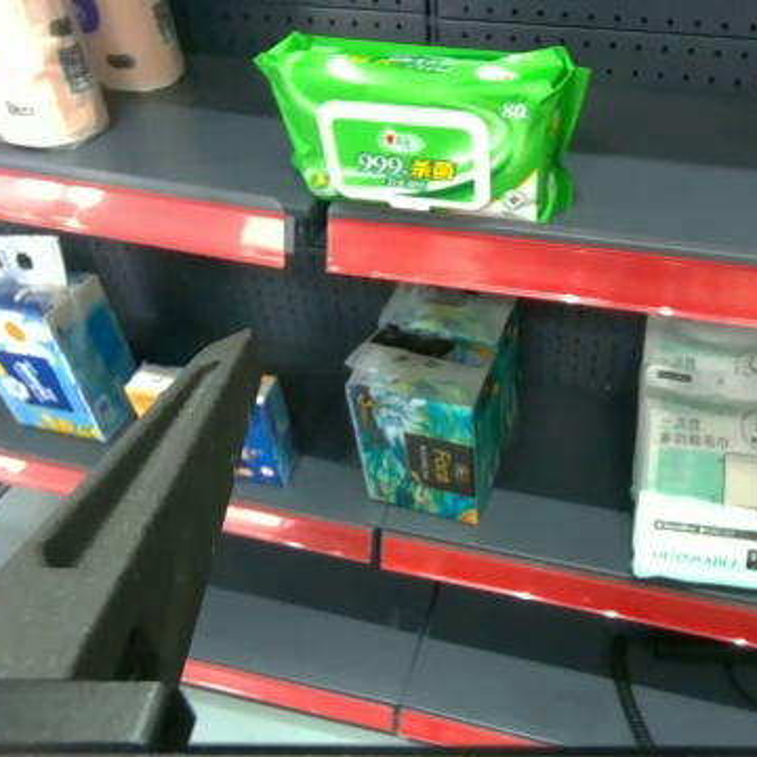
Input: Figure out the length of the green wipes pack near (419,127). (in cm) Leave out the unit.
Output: 19.0
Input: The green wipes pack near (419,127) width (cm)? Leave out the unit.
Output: 10.5
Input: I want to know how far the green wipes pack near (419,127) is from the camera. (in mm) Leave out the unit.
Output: 428
